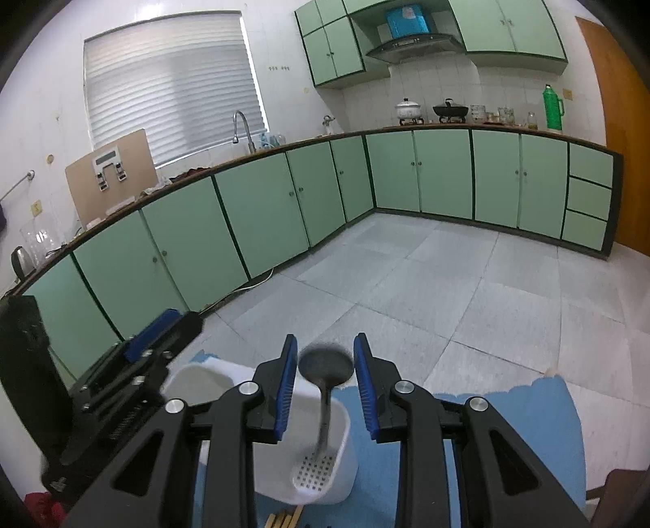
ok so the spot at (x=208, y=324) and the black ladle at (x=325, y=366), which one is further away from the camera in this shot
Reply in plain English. The spot at (x=208, y=324) is the more distant one.
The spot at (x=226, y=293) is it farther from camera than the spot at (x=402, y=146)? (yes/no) No
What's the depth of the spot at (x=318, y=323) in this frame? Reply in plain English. Somewhere near 1.14 meters.
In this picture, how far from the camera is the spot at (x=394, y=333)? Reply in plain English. That's 0.98 meters.
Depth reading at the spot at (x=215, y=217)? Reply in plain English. 1.24 meters from the camera.
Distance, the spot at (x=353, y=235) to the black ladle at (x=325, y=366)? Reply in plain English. Estimated: 1.85 meters.
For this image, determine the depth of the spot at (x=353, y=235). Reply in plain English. About 1.91 meters.
